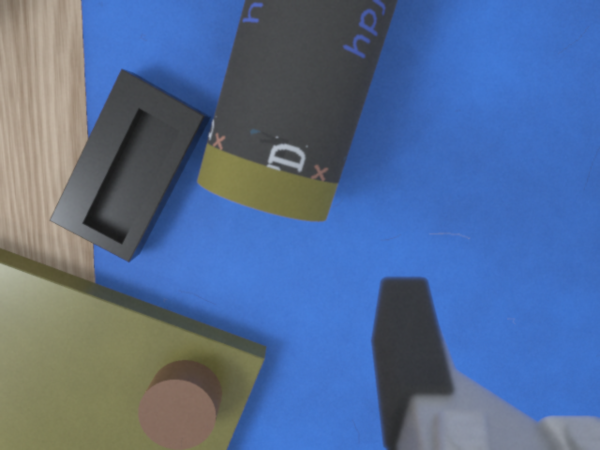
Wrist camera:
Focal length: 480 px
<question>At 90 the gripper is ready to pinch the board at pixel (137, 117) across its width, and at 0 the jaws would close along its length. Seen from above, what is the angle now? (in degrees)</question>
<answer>61°</answer>
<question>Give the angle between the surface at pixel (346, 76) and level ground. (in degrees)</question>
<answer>36°</answer>
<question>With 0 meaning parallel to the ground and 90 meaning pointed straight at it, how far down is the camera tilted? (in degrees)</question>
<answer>79°</answer>
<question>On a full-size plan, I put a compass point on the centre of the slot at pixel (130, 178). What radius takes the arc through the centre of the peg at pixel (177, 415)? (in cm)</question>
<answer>9.9 cm</answer>
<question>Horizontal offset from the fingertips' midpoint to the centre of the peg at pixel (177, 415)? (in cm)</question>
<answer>8.9 cm</answer>
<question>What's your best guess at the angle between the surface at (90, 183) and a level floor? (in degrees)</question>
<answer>0°</answer>
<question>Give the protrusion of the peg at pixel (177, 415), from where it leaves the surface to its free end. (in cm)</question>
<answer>1.7 cm</answer>
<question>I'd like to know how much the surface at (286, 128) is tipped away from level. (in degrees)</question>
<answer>3°</answer>
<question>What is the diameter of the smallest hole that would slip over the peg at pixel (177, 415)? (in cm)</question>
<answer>3.3 cm</answer>
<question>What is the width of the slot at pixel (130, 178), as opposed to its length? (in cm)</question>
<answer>1.8 cm</answer>
